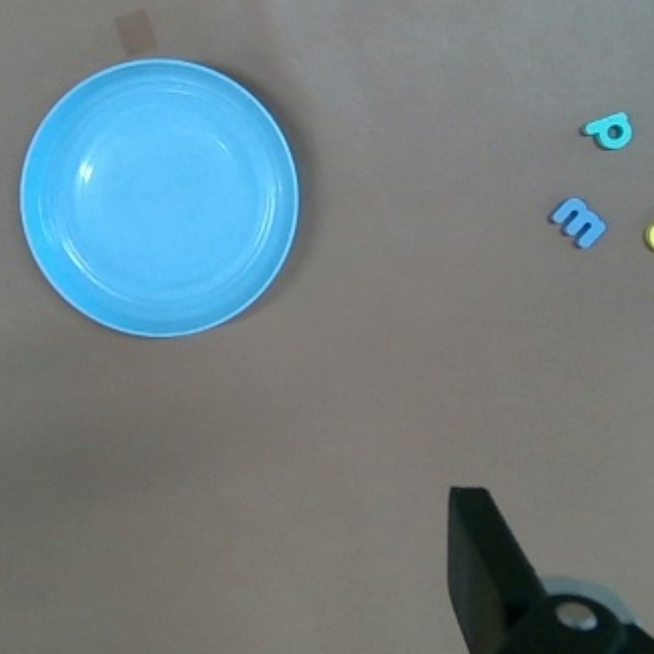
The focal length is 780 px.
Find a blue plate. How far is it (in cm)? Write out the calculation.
Position in the image: (157, 197)
Edge pixels: (61, 99), (258, 296)
Apparent size = √((258 - 61)² + (296 - 99)²) = 279 px
Physical size ≈ 19.9 cm
Depth = focal length · physical size / apparent size = 780 · 19.9 / 279 = 55.6 cm
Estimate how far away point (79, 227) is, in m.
0.571
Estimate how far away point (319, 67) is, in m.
0.569
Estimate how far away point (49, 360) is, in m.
0.585
